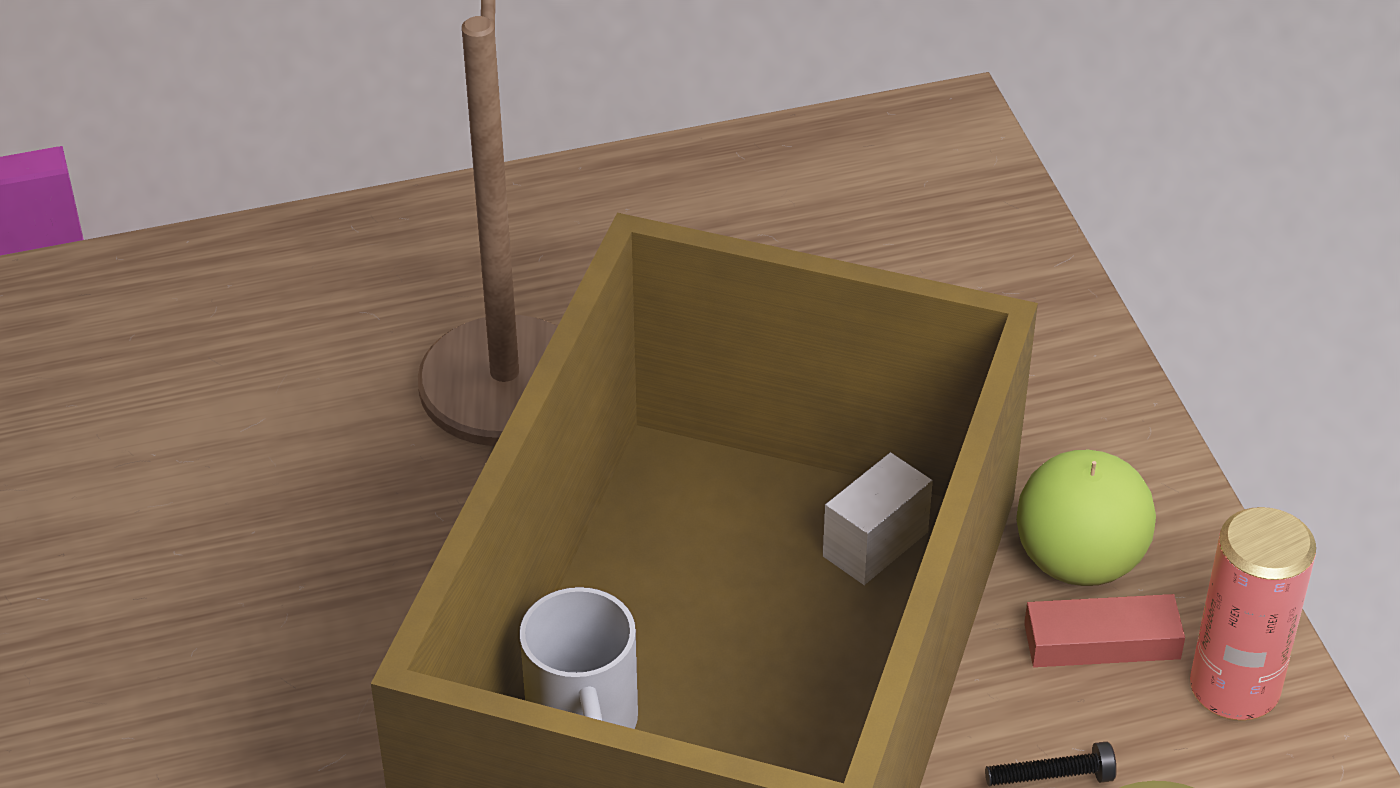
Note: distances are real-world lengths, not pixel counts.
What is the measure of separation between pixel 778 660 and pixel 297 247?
19.37 inches

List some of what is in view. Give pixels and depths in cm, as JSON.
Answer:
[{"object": "mug", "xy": [578, 646], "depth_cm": 153.8}, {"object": "bolt", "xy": [1057, 767], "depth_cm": 149.4}]

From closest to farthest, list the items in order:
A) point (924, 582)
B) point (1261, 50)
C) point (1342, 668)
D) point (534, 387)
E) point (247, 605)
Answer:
point (924, 582), point (534, 387), point (247, 605), point (1342, 668), point (1261, 50)

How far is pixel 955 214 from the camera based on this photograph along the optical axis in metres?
1.85

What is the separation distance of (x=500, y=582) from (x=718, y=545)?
19.5cm

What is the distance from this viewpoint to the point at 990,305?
1536 millimetres

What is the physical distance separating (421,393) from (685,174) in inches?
11.30

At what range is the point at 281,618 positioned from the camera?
1591mm

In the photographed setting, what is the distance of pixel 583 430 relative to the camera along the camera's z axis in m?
1.58

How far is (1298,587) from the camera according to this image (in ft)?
4.77

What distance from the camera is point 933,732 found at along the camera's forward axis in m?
1.51

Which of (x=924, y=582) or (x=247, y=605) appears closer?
(x=924, y=582)

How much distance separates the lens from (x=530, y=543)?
1519 mm

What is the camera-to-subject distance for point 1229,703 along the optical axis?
1522 millimetres

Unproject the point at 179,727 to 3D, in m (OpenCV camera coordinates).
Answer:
(-0.303, 0.194, 1.534)

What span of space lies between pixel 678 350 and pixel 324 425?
0.24 m

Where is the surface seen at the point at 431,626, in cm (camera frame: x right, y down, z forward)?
(-14.0, 12.1, 137.1)

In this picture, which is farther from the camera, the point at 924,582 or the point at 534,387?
the point at 534,387
